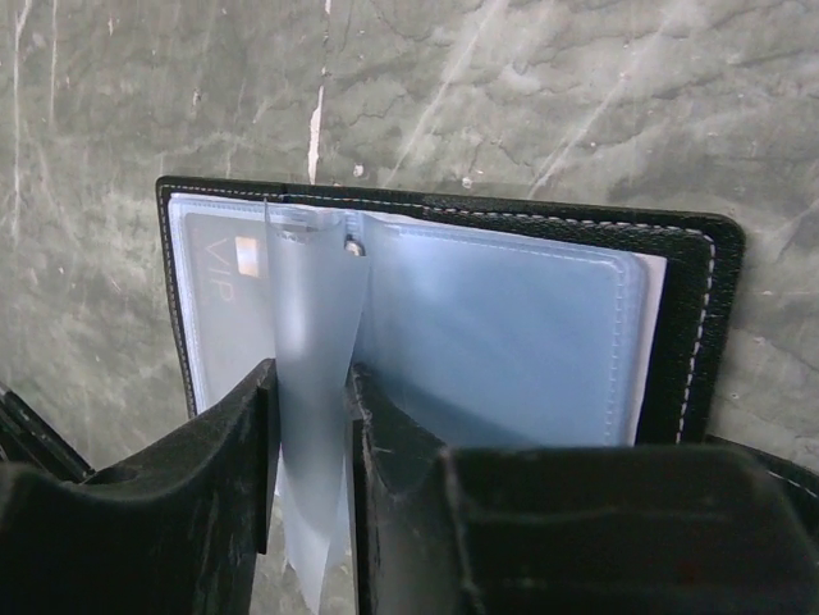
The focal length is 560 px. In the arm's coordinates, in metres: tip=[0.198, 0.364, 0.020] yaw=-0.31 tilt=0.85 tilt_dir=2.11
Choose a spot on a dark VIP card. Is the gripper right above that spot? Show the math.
Dark VIP card: pixel (228, 256)
Where the gripper would land: (313, 374)
Gap right in the image: about -0.036 m
Gap up in the image: about 0.025 m
Image right, in the arm's axes = (cos(yaw), sin(yaw)) = (cos(-0.31), sin(-0.31)) = (0.952, -0.305)
Image up, in the arm's axes = (-sin(yaw), cos(yaw)) = (0.305, 0.952)
Move = gap right * image right + gap up * image up = -0.036 * (0.952, -0.305) + 0.025 * (0.305, 0.952) = (-0.027, 0.035) m
Goal = tip + move = (0.198, 0.364) + (-0.027, 0.035) = (0.171, 0.399) m
Distance to move = sqrt((-0.027)^2 + 0.035^2) = 0.044 m
Lined up (within 0.02 m)? 0.044 >= 0.02, so no
